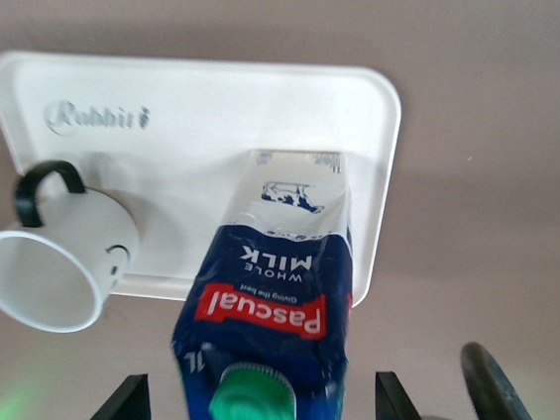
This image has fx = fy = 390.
- How far is the cup seen at (51, 267) from me, looking through this camera, in mm?
- 326mm
- Guess the length of the cup seen at (51, 267). Measure in mm.
- 118mm
- Estimate the camera's range to the tray. Measure in mm.
- 307mm
